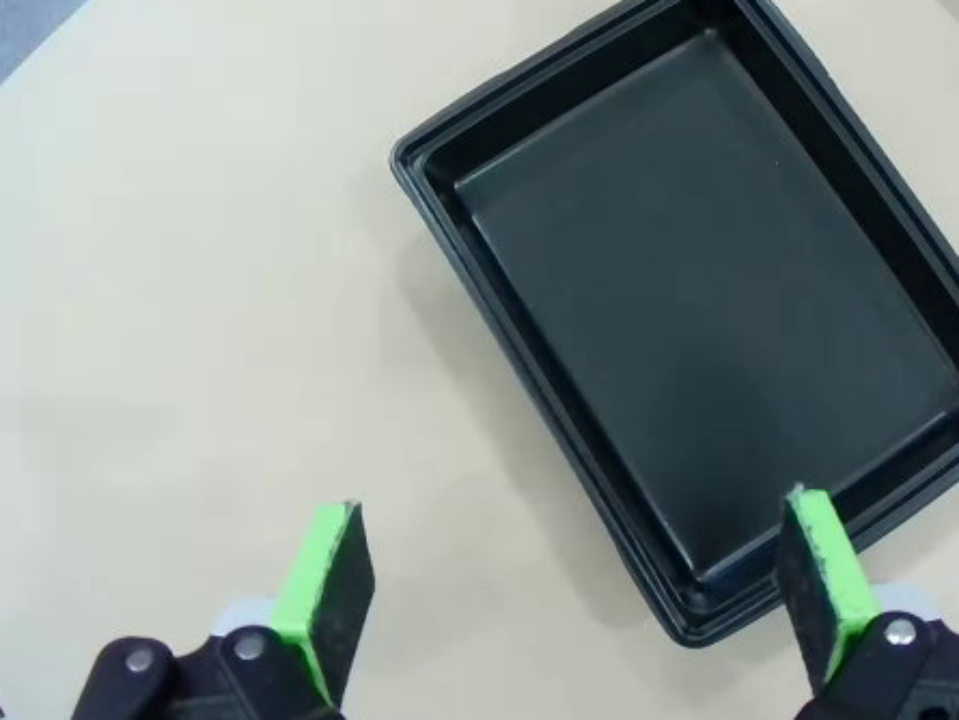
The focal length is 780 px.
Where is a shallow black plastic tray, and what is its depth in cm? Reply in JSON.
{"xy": [733, 317], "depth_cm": 25.9}
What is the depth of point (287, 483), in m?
0.269
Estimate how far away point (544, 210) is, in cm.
27.3
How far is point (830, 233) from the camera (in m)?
0.260
